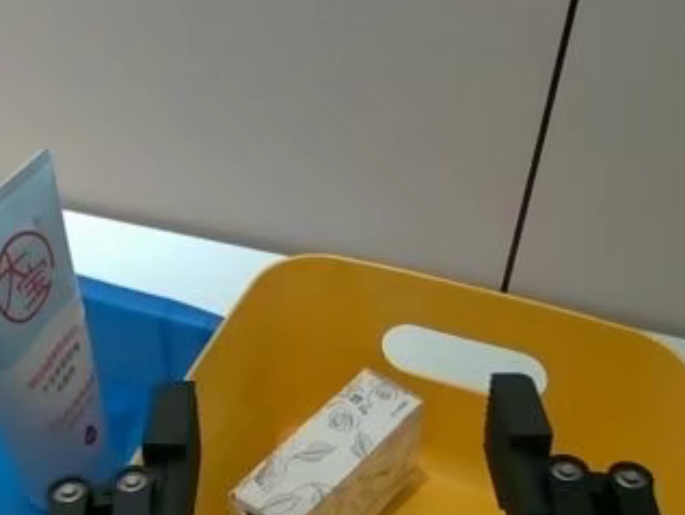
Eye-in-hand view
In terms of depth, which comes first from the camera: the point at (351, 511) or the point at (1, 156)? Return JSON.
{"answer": "point at (351, 511)"}
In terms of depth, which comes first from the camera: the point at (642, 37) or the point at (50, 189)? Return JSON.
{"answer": "point at (50, 189)"}
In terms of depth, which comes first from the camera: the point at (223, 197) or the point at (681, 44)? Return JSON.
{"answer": "point at (681, 44)"}
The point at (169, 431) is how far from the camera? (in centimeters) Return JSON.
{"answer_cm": 16.2}
